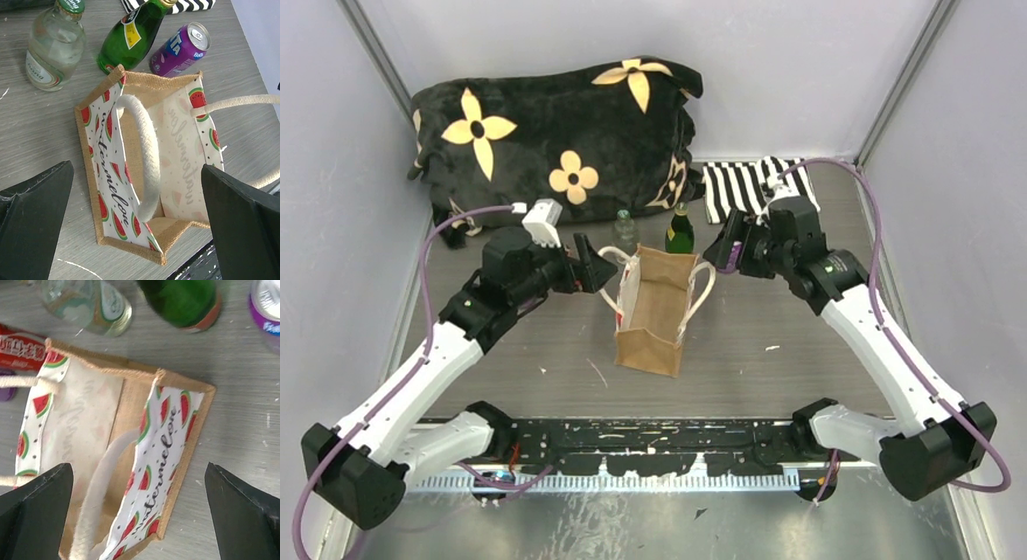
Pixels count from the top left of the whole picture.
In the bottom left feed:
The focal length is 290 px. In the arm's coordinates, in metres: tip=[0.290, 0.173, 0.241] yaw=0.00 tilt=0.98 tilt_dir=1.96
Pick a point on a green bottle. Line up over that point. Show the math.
Green bottle: pixel (178, 286)
Going straight down, the gripper lands at: (233, 450)
Error right in the picture ≈ -0.024 m
Error up in the picture ≈ 0.155 m
Picture right, in the arm's axes = (cos(yaw), sin(yaw)) = (cos(0.00), sin(0.00)) = (1.000, 0.000)
Picture up, in the arm's axes = (-sin(yaw), cos(yaw)) = (0.000, 1.000)
Move = error right · picture right + error up · picture up = -0.024 · (1.000, 0.000) + 0.155 · (0.000, 1.000) = (-0.024, 0.155) m
New position = tip + move = (0.290, 0.173) + (-0.024, 0.155) = (0.266, 0.328) m
Length of the move = √((-0.024)² + 0.155²) = 0.157 m
Lined up before moving (within 0.02 m)? 0.157 ≥ 0.02, so no
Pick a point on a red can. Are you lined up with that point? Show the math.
Red can: pixel (4, 344)
Going straight down, the gripper lands at: (233, 450)
Error right in the picture ≈ -0.292 m
Error up in the picture ≈ 0.147 m
Picture right, in the arm's axes = (cos(yaw), sin(yaw)) = (cos(0.00), sin(0.00)) = (1.000, 0.000)
Picture up, in the arm's axes = (-sin(yaw), cos(yaw)) = (0.000, 1.000)
Move = error right · picture right + error up · picture up = -0.292 · (1.000, 0.000) + 0.147 · (0.000, 1.000) = (-0.292, 0.147) m
New position = tip + move = (0.290, 0.173) + (-0.292, 0.147) = (-0.002, 0.320) m
Length of the move = √((-0.292)² + 0.147²) = 0.327 m
Lined up (within 0.02 m)? 0.327 ≥ 0.02, so no
